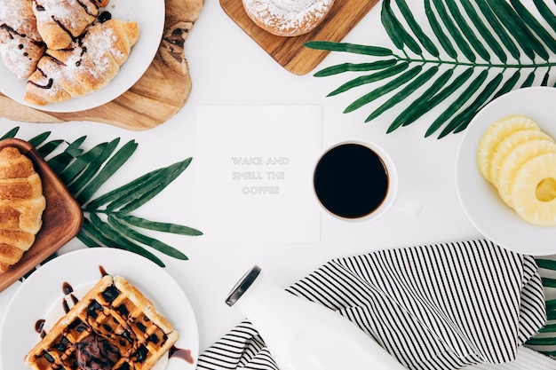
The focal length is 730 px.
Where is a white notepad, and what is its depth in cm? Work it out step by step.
Pixel: (258, 173)
Edge pixels: (258, 106), (258, 240)
Apparent span = 240 − 106 = 134 px
Real span ≈ 15.1 cm
Distance from the camera = focal length × real span ÷ apparent span = 730 × 15.1 ÷ 134 = 82.3 cm
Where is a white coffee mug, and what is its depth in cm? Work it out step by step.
Pixel: (358, 183)
Edge pixels: (315, 163), (420, 209)
Apparent span = √((420 − 315)² + (209 − 163)²) = 115 px
Real span ≈ 12.1 cm
Distance from the camera = focal length × real span ÷ apparent span = 730 × 12.1 ÷ 115 = 76.8 cm
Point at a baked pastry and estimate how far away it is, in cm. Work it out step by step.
Pixel: (83, 63)
Edge pixels: (26, 100), (138, 27)
Apparent span = √((138 − 26)² + (100 − 27)²) = 134 px
Real span ≈ 13.7 cm
Distance from the camera = focal length × real span ÷ apparent span = 730 × 13.7 ÷ 134 = 74.6 cm
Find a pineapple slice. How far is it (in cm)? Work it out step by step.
Pixel: (498, 137)
Edge pixels: (477, 162), (521, 114)
Apparent span = √((521 − 477)² + (162 − 114)²) = 65 px
Real span ≈ 6.5 cm
Distance from the camera = focal length × real span ÷ apparent span = 730 × 6.5 ÷ 65 = 73.0 cm
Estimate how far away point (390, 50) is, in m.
0.785
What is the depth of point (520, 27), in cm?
77.4
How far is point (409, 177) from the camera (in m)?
0.819
